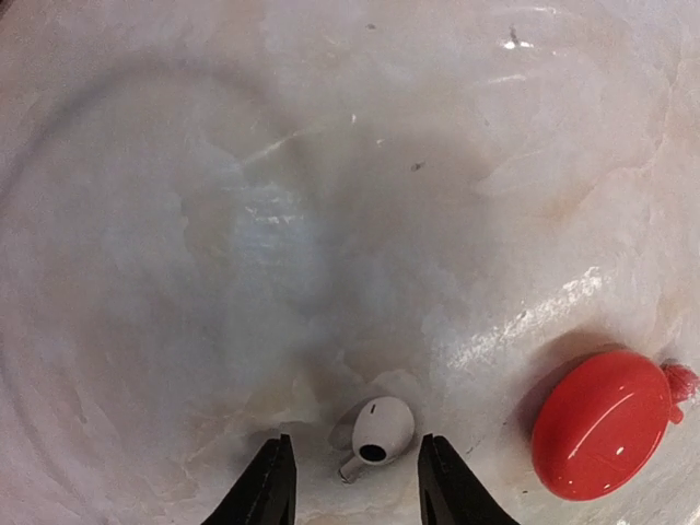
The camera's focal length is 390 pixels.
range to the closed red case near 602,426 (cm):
8.2
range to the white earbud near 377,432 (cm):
8.5
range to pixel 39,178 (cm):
8.6
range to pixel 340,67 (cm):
8.4
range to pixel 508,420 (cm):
10.2
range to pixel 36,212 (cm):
8.8
